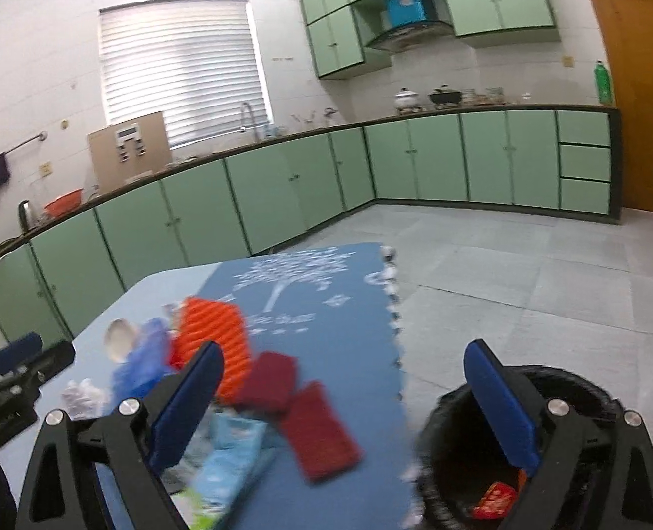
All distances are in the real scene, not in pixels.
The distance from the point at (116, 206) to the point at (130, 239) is 0.2 meters.
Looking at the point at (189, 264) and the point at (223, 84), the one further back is the point at (223, 84).
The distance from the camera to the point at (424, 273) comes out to 1.4 meters.
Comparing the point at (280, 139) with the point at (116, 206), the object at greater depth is the point at (280, 139).
